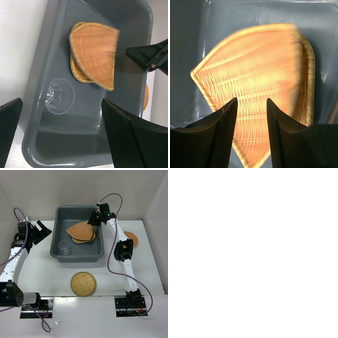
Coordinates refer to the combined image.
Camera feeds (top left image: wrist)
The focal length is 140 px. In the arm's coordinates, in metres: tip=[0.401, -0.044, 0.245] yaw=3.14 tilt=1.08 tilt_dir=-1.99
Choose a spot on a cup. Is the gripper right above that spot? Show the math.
Cup: pixel (58, 96)
Spot straight below the gripper: (7, 96)
Error right in the image ≈ 0.148 m
Error up in the image ≈ -0.002 m
Image right, in the arm's axes = (cos(yaw), sin(yaw)) = (cos(3.14), sin(3.14)) = (-1.000, 0.002)
Image up, in the arm's axes = (-sin(yaw), cos(yaw)) = (-0.002, -1.000)
Move = error right · image right + error up · image up = 0.148 · (-1.000, 0.002) + (-0.002) · (-0.002, -1.000) = (-0.148, 0.002) m
Target = tip + move = (0.401, -0.044) + (-0.148, 0.002) = (0.253, -0.042) m
Length of the move = √((-0.148)² + 0.002²) = 0.148 m
Lined up (within 0.02 m)? 0.148 ≥ 0.02, so no
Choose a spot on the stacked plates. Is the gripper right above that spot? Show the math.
Stacked plates: pixel (96, 52)
Spot straight below the gripper: (7, 96)
Error right in the image ≈ 0.281 m
Error up in the image ≈ 0.149 m
Image right, in the arm's axes = (cos(yaw), sin(yaw)) = (cos(3.14), sin(3.14)) = (-1.000, 0.002)
Image up, in the arm's axes = (-sin(yaw), cos(yaw)) = (-0.002, -1.000)
Move = error right · image right + error up · image up = 0.281 · (-1.000, 0.002) + 0.149 · (-0.002, -1.000) = (-0.281, -0.148) m
Target = tip + move = (0.401, -0.044) + (-0.281, -0.148) = (0.120, -0.192) m
Length of the move = √((-0.281)² + (-0.148)²) = 0.318 m
Lined up (within 0.02 m)? 0.318 ≥ 0.02, so no
